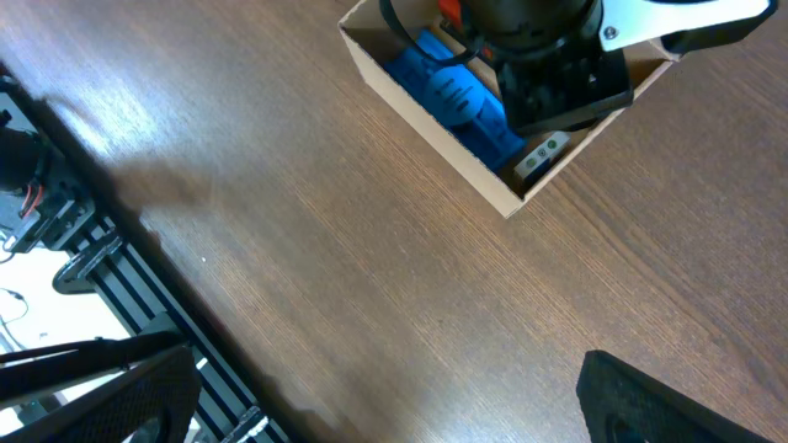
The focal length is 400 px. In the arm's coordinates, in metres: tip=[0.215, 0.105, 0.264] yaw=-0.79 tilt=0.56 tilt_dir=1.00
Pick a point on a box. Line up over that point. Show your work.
Box: at (505, 197)
Where the gripper would land: (431, 292)
Error right in the picture ≈ 0.057 m
Error up in the picture ≈ 0.073 m
Picture right, in the arm's axes = (cos(yaw), sin(yaw)) = (cos(-0.79), sin(-0.79)) = (0.704, -0.710)
Picture up, in the arm's axes = (-sin(yaw), cos(yaw)) = (0.710, 0.704)
Move = error right · picture right + error up · picture up = 0.057 · (0.704, -0.710) + 0.073 · (0.710, 0.704) = (0.092, 0.011) m
Goal = tip + move = (0.215, 0.105) + (0.092, 0.011) = (0.307, 0.116) m
Length of the move = √(0.092² + 0.011²) = 0.093 m
Already lined up (within 0.02 m)? 0.093 ≥ 0.02, so no
